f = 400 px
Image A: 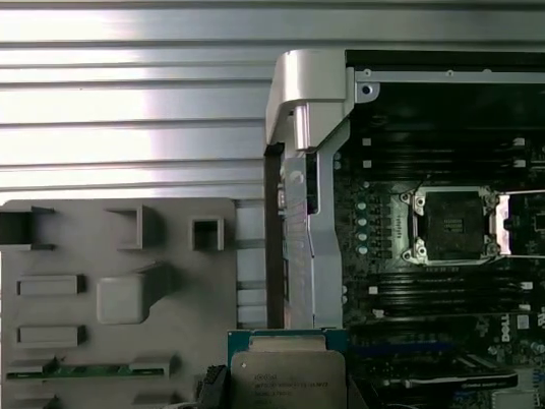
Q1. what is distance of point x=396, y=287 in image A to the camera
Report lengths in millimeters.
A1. 379 millimeters

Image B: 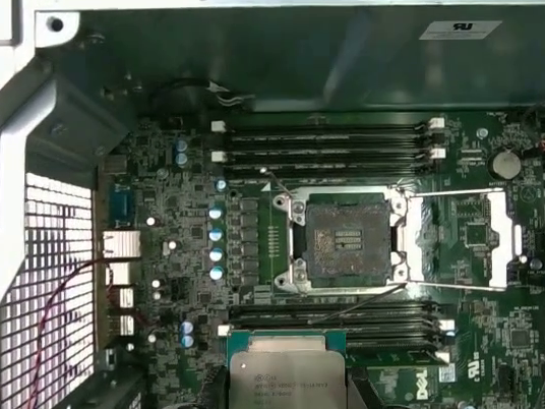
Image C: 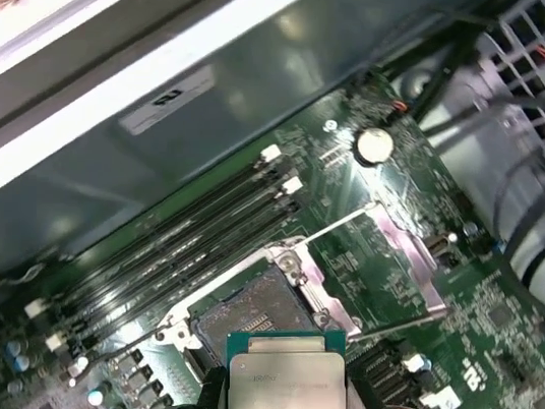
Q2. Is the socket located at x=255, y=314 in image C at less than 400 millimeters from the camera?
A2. yep

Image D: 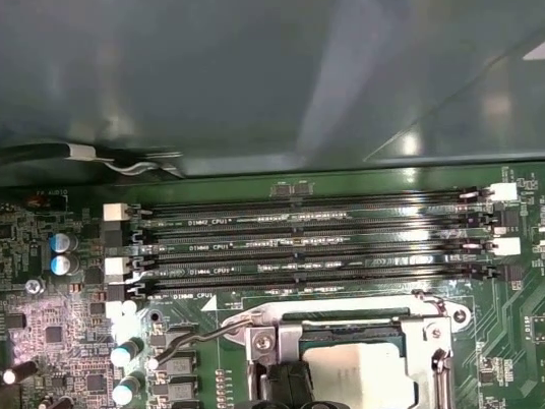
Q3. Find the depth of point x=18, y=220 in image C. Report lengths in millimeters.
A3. 131 millimeters

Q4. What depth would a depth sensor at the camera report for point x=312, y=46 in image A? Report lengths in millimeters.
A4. 410 millimeters

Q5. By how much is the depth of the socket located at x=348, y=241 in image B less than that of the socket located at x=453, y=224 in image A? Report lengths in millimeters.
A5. 107 millimeters

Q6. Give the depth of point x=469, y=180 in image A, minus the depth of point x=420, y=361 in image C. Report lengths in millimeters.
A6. 183 millimeters

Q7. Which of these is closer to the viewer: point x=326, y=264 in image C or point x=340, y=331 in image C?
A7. point x=340, y=331 in image C

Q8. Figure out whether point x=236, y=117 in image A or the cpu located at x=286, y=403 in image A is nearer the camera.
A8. the cpu located at x=286, y=403 in image A

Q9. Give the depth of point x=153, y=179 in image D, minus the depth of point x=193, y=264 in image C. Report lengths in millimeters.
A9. -55 millimeters

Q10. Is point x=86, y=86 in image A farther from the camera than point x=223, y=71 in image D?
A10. yep

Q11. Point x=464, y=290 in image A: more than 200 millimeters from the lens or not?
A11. yep

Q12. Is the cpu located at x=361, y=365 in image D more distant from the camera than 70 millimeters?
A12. yep

